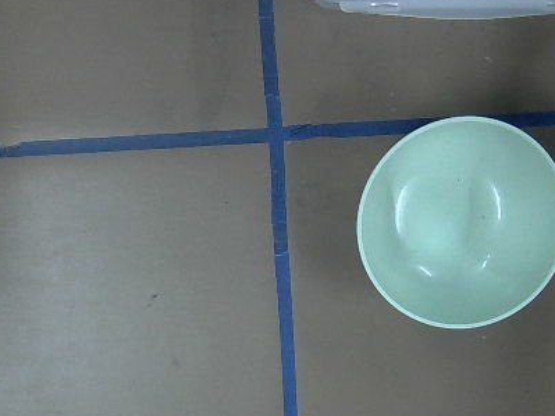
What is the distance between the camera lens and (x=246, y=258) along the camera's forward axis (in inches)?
18.24

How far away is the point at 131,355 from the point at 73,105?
18.3 centimetres

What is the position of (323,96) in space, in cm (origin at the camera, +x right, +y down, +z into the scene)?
(3.2, -7.7, 45.0)

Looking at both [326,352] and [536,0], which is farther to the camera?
[326,352]

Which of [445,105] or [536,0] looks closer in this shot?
[536,0]

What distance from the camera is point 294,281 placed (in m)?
0.47

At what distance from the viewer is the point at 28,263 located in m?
0.47

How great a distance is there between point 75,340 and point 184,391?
0.09 meters

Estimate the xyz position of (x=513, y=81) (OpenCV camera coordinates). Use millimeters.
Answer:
(164, -88, 447)

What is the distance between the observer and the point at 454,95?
0.45 m

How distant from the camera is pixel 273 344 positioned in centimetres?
47.0

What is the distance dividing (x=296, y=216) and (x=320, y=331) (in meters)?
0.09

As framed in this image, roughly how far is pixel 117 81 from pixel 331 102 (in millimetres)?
147

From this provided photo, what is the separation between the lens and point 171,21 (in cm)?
44.5

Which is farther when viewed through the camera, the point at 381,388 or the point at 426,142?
the point at 381,388

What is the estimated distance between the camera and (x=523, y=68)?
446 mm

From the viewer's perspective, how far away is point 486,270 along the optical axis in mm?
448

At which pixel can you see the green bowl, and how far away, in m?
[462, 220], 0.455 m
